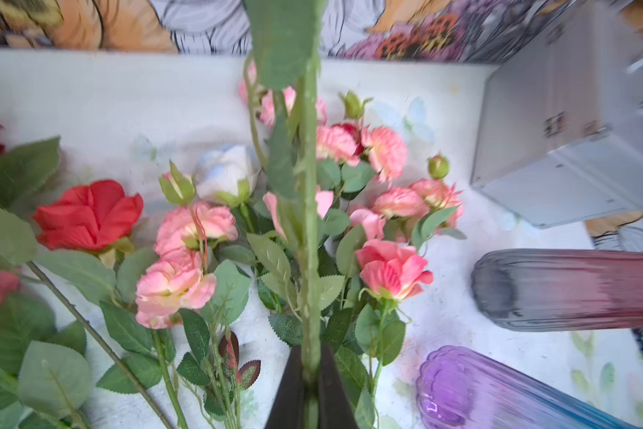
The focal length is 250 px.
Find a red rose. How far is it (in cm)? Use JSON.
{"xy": [92, 216], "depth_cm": 21.3}
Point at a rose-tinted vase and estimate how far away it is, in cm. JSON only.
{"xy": [536, 289], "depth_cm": 29.9}
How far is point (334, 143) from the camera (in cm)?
27.2
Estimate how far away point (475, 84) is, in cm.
49.3
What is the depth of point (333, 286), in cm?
22.0
